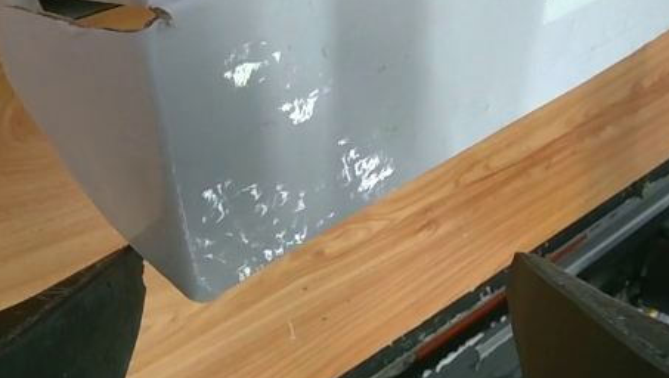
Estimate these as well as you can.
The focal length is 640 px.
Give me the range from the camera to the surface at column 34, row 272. 21 centimeters
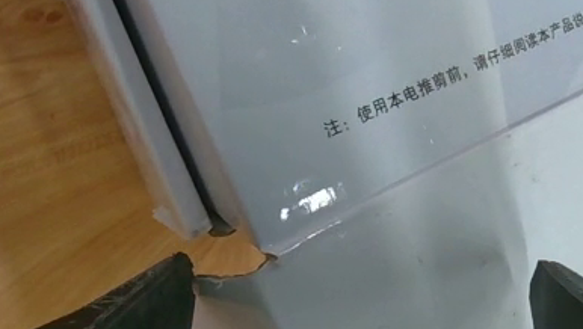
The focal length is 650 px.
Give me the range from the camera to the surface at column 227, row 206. 14 centimeters
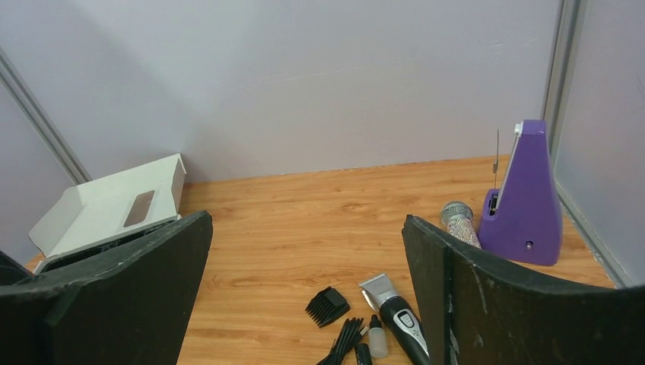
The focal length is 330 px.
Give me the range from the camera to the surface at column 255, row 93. 73 centimeters
